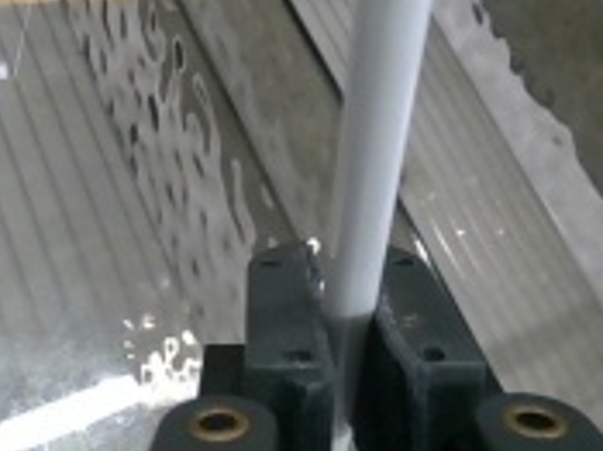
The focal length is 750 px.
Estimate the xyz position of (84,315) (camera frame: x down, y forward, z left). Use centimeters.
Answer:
(2.8, 23.0, 6.8)

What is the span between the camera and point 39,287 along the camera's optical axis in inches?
8.98

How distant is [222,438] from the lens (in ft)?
0.224

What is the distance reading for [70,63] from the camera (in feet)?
0.902

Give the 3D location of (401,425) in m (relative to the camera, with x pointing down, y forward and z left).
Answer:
(0.021, 0.079, -0.010)

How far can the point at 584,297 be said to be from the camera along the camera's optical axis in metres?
0.332

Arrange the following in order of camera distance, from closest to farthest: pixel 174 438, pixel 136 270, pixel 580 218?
pixel 174 438 < pixel 136 270 < pixel 580 218

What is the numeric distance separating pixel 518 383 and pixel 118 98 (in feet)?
0.609

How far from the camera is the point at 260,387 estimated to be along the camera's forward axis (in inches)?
3.08

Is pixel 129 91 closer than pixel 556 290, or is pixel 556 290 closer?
pixel 129 91

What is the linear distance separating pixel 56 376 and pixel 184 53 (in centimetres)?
10.3

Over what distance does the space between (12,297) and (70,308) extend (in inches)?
0.70

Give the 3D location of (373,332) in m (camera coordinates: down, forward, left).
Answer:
(0.013, 0.088, -0.008)

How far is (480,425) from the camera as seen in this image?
0.070 metres

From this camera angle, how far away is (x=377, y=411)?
0.086 meters

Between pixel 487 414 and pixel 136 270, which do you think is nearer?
pixel 487 414

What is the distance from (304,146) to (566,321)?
15.6cm

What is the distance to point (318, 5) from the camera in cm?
35.2

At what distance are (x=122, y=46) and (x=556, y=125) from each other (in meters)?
0.195

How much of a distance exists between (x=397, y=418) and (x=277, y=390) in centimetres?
1.3

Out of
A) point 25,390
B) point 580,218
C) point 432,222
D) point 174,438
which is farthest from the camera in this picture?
point 580,218

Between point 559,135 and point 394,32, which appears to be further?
point 559,135

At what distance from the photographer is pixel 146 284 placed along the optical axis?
9.63 inches
